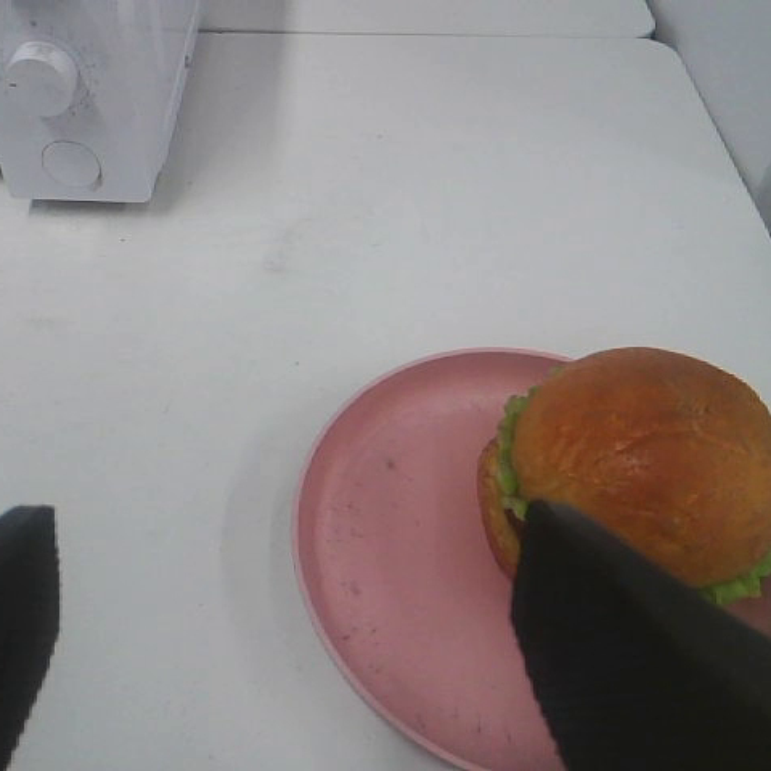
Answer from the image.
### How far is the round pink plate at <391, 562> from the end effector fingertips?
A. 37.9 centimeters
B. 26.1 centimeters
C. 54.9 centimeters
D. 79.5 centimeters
B

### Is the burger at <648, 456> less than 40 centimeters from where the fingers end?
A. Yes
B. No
A

